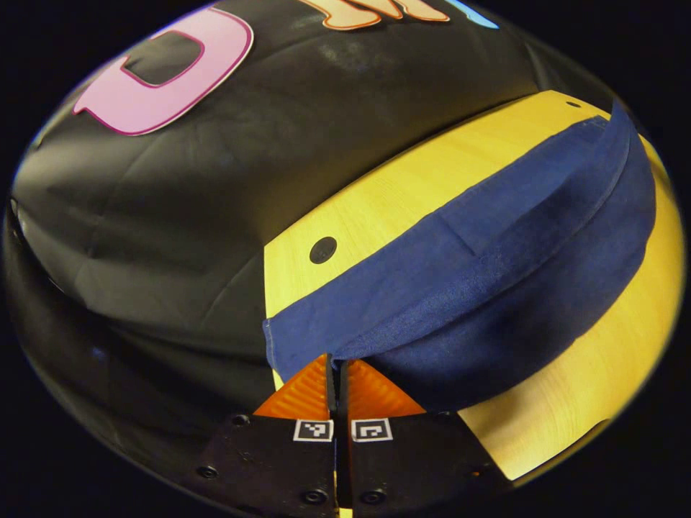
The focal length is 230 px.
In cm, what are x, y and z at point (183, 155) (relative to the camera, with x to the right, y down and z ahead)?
(-25.3, -18.9, 26.2)

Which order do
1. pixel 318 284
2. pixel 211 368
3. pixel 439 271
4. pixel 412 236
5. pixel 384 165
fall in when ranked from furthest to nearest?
pixel 211 368, pixel 384 165, pixel 318 284, pixel 412 236, pixel 439 271

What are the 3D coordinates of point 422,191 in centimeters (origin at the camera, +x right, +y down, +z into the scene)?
(12.5, -12.5, 34.7)

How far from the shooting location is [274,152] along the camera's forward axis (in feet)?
1.07

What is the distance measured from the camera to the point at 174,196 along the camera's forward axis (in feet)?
1.01

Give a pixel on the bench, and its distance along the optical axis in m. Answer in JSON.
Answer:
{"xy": [384, 194], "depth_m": 0.388}

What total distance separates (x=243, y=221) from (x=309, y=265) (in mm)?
174

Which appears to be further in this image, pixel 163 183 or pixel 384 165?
pixel 384 165

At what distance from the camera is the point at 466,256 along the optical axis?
0.750ft

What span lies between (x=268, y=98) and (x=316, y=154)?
0.14 metres

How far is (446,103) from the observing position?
326 mm

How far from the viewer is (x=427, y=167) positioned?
36.9 cm

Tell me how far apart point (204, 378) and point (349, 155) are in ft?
2.36

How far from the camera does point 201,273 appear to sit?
1.521 feet

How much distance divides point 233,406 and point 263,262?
1.566 feet

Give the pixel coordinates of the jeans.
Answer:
(491, 252)

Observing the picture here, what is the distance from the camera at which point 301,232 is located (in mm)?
452

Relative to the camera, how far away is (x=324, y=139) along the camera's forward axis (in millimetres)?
338

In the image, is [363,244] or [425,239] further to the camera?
[363,244]
